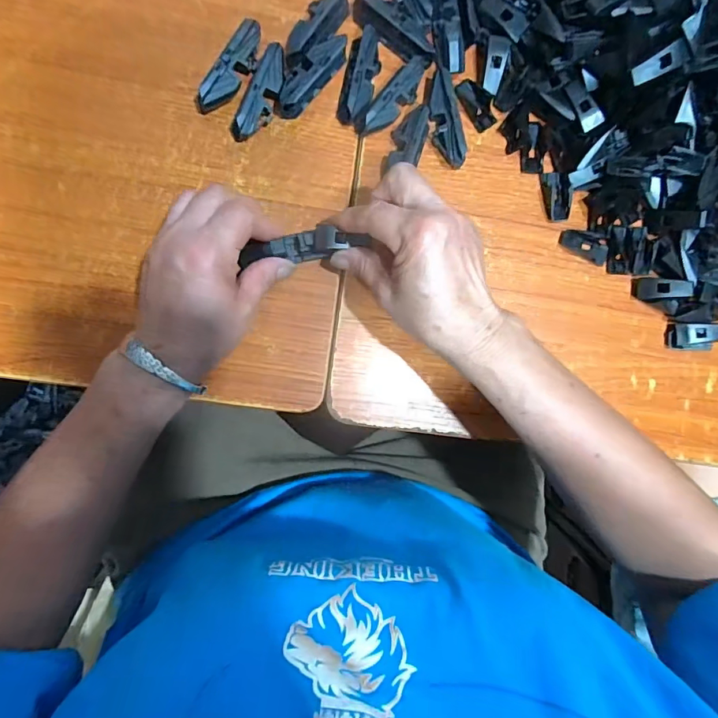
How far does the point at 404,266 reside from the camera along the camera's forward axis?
272 mm

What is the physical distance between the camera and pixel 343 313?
34.8 centimetres

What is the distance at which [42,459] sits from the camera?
0.264m

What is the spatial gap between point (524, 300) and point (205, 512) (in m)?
0.336

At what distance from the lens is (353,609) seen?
0.736 feet

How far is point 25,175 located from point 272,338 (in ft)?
0.702

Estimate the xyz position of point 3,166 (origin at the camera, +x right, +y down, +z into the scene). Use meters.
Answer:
(-0.259, -0.140, 0.326)

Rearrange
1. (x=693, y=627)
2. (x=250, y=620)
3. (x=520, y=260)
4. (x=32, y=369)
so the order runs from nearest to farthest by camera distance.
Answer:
(x=250, y=620) → (x=693, y=627) → (x=32, y=369) → (x=520, y=260)

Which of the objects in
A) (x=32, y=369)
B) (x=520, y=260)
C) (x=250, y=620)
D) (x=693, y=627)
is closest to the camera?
(x=250, y=620)

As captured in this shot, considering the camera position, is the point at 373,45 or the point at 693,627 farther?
the point at 373,45

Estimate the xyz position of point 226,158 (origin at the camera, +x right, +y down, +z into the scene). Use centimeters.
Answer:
(-10.2, -15.4, 34.4)

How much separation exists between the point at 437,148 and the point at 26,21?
0.319 metres

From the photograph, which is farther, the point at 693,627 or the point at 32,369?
the point at 32,369

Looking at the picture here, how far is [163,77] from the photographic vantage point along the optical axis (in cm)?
33.9

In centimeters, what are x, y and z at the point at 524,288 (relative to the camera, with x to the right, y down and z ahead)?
(13.8, -5.9, 37.1)

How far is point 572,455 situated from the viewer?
0.920ft

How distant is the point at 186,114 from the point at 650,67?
34.4 centimetres

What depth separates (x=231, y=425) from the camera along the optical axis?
17.41 inches

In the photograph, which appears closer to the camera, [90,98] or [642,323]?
[90,98]

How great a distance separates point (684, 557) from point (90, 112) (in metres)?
0.497

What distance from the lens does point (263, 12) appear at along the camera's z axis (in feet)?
1.151

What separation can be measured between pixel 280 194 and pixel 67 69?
177mm

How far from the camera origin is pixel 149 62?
338mm
